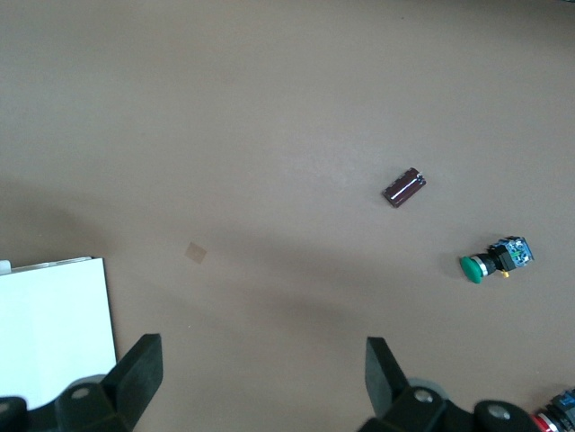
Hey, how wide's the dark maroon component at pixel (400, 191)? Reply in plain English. Probably around 3.0 cm.
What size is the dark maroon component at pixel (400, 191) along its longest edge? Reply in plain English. Maybe 5.2 cm.
